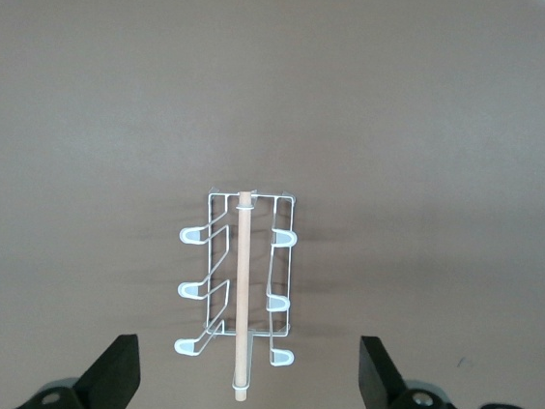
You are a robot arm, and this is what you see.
Need depth of the cup holder at [278, 303] from the camera. Answer: 44.6 centimetres
Need depth of the point at [23, 247] from the camera. Answer: 59.8 centimetres
Need depth of the point at [189, 406] from the camera. Answer: 62.2 centimetres
Need depth of the point at [152, 43] from the camera. Answer: 57.2 centimetres
Need depth of the point at [362, 110] from the camera. Answer: 58.2 centimetres
Need depth of the point at [210, 306] from the camera. Answer: 60.8 centimetres
Distance of the point at [23, 247] relative to the cup holder at [278, 303]? Answer: 43.9 centimetres
